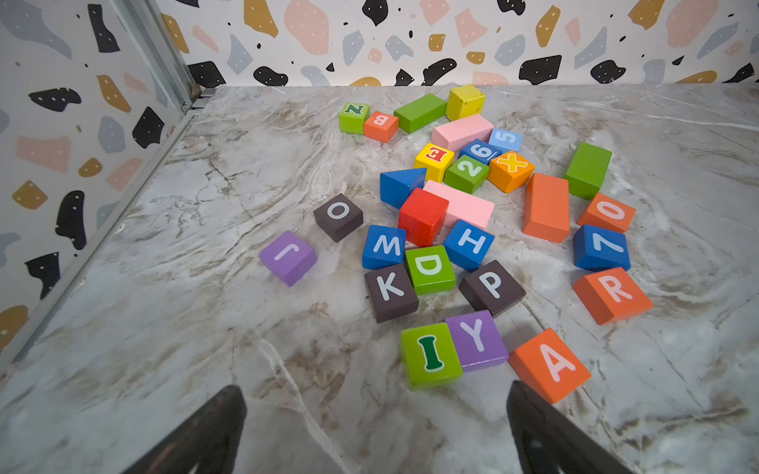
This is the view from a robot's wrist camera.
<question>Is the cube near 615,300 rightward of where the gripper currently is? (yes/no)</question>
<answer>Yes.</answer>
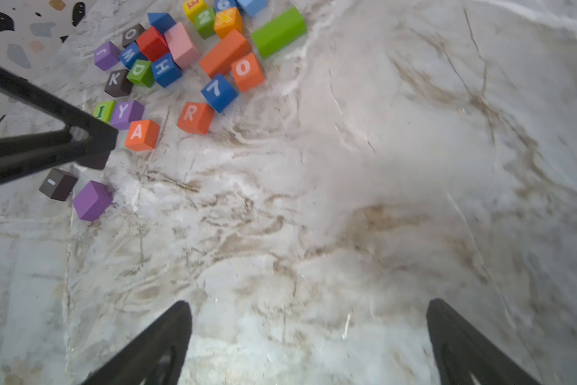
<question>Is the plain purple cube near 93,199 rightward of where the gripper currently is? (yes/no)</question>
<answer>No.</answer>
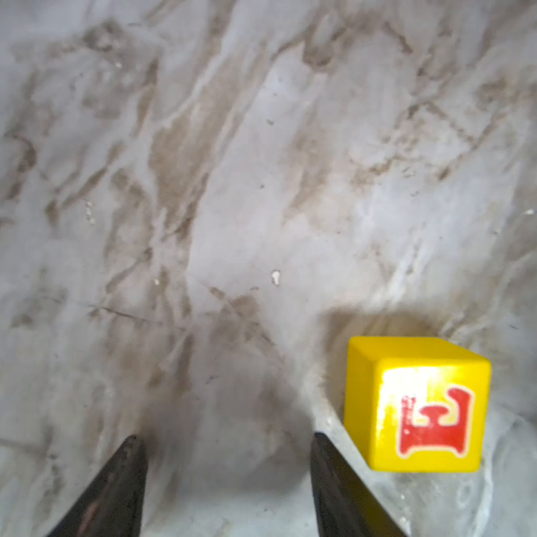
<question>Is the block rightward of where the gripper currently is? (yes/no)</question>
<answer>Yes.</answer>
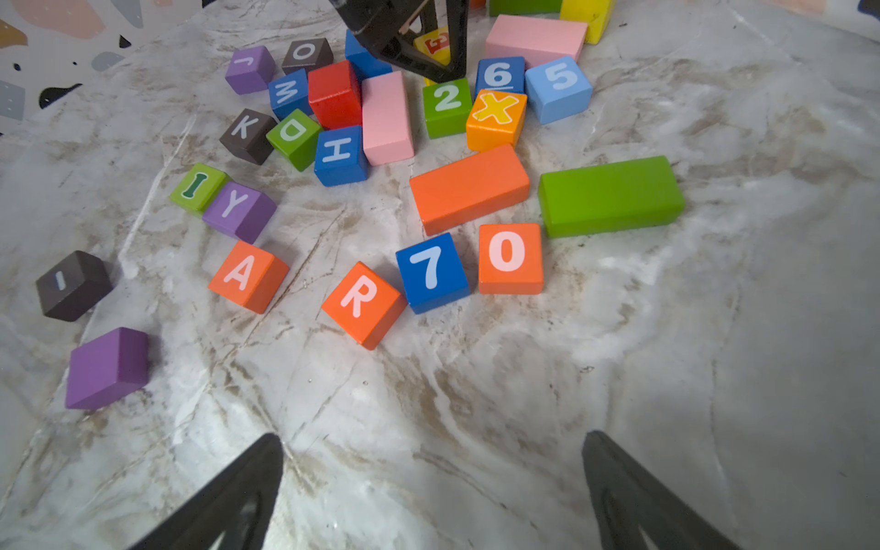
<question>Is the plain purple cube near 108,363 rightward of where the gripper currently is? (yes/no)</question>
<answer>No.</answer>
